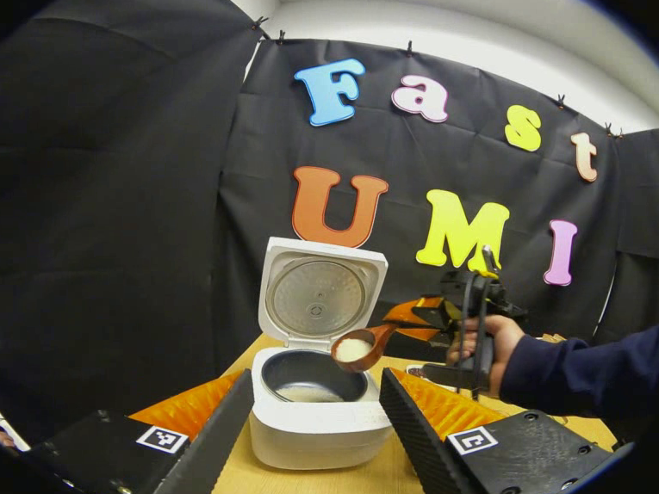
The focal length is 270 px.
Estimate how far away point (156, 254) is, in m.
0.676
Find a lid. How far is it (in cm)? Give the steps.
Location: (320, 277)
Edges: (260, 288), (374, 304)
Apparent span = √((374 − 260)² + (304 − 288)²) = 115 px
True span ≈ 21.7 cm
Distance = focal length × true span ÷ apparent span = 270 × 21.7 ÷ 115 = 50.9 cm
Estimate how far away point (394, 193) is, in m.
0.859
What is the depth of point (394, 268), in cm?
87.7
